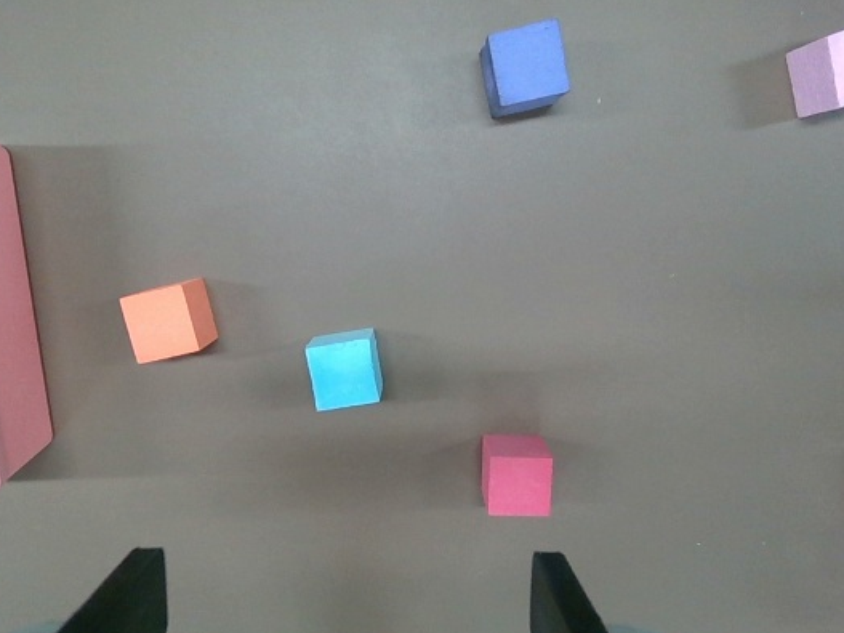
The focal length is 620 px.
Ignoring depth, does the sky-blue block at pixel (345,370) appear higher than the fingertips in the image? yes
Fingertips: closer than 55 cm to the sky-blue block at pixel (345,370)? yes
